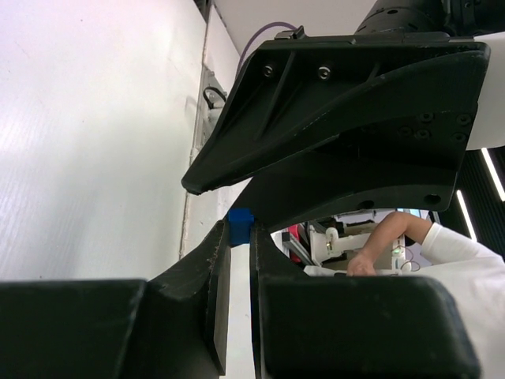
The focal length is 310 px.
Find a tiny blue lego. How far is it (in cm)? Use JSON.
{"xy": [241, 223], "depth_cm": 14.3}
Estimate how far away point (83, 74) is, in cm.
32.7
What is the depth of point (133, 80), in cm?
40.6
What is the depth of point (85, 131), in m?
0.318
